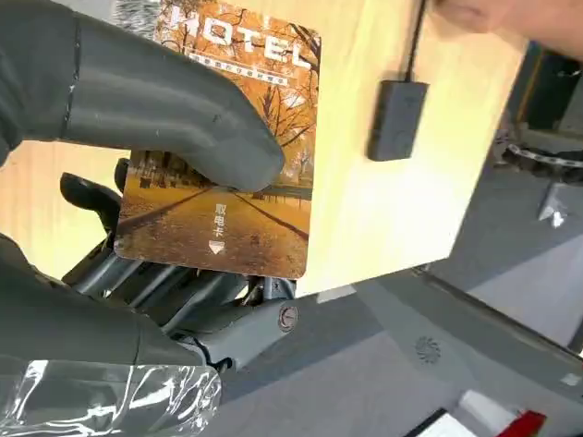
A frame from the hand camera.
closer: point (459,188) or point (30,182)	Point (30,182).
closer: point (523,396) or point (420,94)	Point (420,94).
closer: point (396,227) or point (331,72)	Point (331,72).
